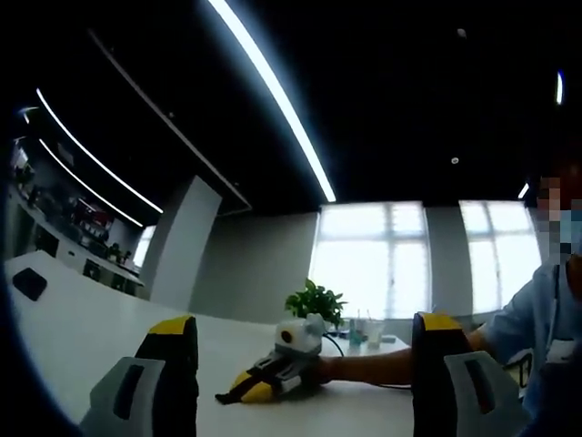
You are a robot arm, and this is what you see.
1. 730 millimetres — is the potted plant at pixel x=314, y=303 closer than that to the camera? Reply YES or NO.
NO.
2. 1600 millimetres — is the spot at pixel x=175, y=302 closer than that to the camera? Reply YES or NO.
NO.
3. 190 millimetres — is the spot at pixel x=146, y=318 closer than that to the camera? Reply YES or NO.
NO.
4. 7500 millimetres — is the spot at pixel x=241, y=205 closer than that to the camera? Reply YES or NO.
YES.
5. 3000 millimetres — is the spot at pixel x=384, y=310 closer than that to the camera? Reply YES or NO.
YES.
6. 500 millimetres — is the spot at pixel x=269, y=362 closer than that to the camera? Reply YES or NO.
YES.
